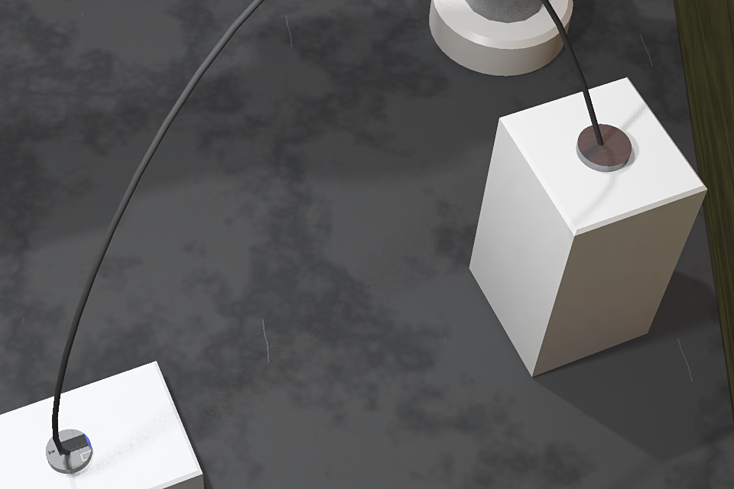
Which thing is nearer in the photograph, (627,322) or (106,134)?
(627,322)

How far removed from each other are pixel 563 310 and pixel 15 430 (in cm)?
30.9

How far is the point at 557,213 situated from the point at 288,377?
0.202 m

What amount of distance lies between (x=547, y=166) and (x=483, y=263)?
127 mm

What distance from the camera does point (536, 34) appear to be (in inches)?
37.29

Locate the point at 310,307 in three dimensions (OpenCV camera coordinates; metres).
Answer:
(-0.034, 0.039, 0.853)

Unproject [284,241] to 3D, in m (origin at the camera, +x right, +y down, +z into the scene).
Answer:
(-0.052, -0.002, 0.881)

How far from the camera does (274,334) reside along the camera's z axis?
84.1 cm

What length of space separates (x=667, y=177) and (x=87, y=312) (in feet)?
1.161

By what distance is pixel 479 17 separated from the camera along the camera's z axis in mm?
953

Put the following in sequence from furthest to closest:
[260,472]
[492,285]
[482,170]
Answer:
1. [482,170]
2. [492,285]
3. [260,472]

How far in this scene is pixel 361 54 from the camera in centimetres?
97.5

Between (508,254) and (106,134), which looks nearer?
(508,254)

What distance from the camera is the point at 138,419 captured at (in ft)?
2.530

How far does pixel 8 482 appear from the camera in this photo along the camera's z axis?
0.746m

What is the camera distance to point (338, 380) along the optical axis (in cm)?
82.5

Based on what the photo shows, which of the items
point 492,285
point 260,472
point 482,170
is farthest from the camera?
point 482,170

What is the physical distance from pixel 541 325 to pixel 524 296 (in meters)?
0.021

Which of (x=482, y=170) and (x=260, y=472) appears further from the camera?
(x=482, y=170)

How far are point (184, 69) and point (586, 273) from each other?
34.8 centimetres

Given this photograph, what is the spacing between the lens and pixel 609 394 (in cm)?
82.9

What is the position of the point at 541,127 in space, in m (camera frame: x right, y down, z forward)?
(0.094, -0.063, 0.749)

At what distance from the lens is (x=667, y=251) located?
773 mm
